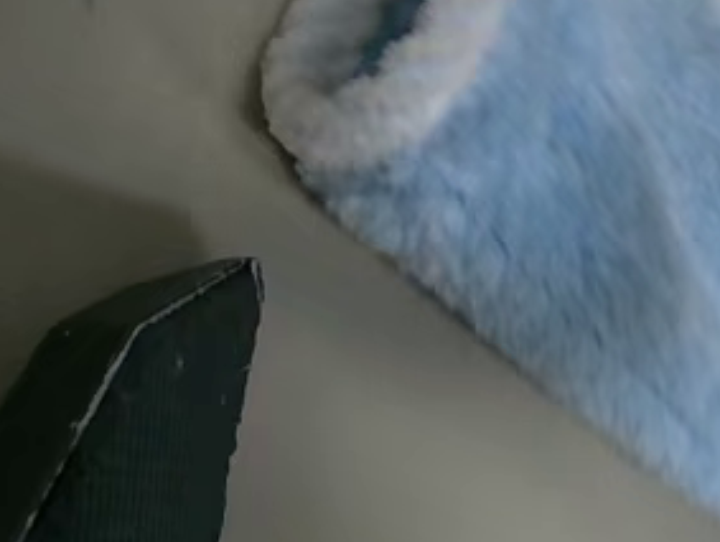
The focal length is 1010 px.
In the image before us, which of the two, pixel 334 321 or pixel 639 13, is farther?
pixel 639 13

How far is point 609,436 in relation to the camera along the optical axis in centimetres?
14.1

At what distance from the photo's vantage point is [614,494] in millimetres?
141

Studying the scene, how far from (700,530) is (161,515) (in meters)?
0.11

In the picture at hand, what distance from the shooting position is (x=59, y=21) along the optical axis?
9.0cm

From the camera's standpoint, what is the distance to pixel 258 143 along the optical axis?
0.10 metres

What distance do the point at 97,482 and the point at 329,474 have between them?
3.9cm

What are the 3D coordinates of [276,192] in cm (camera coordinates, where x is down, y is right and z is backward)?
(-0.8, -0.8, -10.4)

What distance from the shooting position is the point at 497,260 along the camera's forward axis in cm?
11.9

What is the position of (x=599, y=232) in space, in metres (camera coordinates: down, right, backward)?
(-0.005, 0.032, -0.130)

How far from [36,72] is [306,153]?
0.03m

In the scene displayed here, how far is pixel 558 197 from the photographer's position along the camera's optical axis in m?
0.12

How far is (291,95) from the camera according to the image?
0.333 feet

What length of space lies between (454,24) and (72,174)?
0.04 meters

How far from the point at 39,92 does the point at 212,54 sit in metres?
0.02

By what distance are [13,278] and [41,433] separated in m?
0.02

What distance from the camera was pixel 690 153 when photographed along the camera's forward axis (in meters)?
0.16

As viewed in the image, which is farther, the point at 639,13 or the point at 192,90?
the point at 639,13

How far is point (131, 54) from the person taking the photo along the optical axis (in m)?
0.09

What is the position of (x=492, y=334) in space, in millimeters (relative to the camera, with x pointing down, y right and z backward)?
(8, 16, -124)
